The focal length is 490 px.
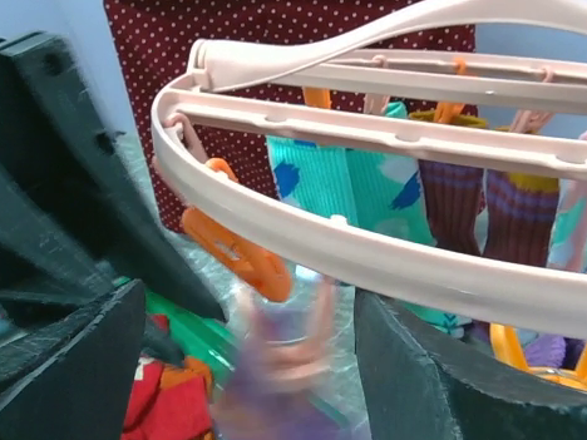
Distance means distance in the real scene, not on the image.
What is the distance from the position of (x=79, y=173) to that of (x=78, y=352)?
4.11 inches

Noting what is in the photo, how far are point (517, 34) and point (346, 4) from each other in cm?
24.2

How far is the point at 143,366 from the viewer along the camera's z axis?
0.617m

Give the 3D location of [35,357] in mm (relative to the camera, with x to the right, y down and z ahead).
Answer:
(-45, 24, 83)

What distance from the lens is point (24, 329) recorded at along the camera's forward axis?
187 mm

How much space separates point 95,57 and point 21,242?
3.095ft

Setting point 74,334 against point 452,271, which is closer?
point 74,334

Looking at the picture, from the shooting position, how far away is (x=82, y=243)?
0.208m

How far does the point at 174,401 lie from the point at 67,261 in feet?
1.535

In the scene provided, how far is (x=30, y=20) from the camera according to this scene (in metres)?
0.866

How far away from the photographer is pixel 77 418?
94 mm

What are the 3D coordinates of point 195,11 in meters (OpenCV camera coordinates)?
(-0.105, -0.221, 0.520)

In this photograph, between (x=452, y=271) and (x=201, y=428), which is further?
(x=201, y=428)

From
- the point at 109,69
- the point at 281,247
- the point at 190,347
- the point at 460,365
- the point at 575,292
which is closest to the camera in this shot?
the point at 460,365

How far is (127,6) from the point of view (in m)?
0.524

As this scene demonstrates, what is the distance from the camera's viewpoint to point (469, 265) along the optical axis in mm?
115

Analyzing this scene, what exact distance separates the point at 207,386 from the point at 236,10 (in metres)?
0.428

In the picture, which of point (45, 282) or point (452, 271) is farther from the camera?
point (45, 282)

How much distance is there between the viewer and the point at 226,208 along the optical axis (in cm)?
15.9

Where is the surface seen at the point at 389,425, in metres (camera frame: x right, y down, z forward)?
(0.020, 0.044, 0.105)

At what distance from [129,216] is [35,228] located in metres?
0.033

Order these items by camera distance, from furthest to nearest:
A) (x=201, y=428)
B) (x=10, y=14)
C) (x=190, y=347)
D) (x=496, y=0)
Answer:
(x=10, y=14) > (x=190, y=347) > (x=201, y=428) > (x=496, y=0)

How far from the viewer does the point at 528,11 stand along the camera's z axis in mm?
219
